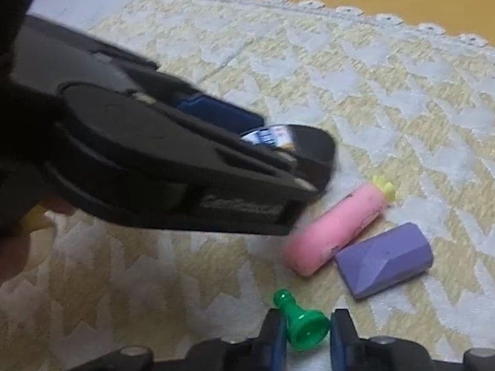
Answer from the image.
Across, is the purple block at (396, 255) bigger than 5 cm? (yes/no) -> No.
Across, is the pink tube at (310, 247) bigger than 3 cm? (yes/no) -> No.
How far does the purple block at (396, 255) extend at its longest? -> Approx. 3.9 cm.
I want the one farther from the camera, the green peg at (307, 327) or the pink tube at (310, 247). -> The pink tube.
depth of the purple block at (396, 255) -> Approx. 18.6 cm.
